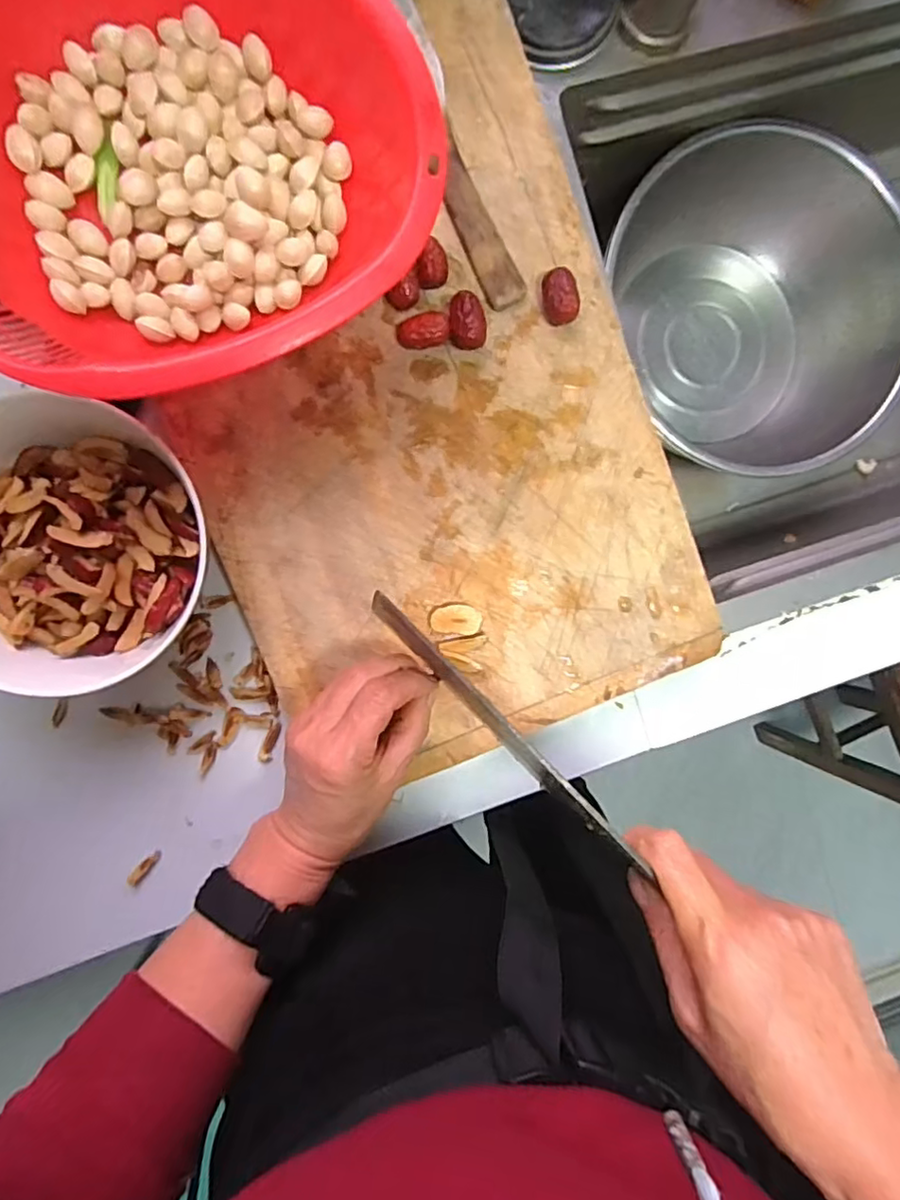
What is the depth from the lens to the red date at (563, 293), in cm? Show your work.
Opposite edges: (560, 266), (560, 327)
Actual span across the line of sight ≈ 3.6 cm
Apparent span = 327 - 266 = 61 px
Focal length ≈ 600 px
Distance from the camera = focal length * actual span / apparent span = 600 * 3.6 / 61 = 35.4 cm
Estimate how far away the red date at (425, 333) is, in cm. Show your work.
Opposite edges: (395, 330), (449, 330)
Actual span across the line of sight ≈ 3.2 cm
Apparent span = 449 - 395 = 54 px
Distance from the camera = focal length * actual span / apparent span = 600 * 3.2 / 54 = 35.6 cm
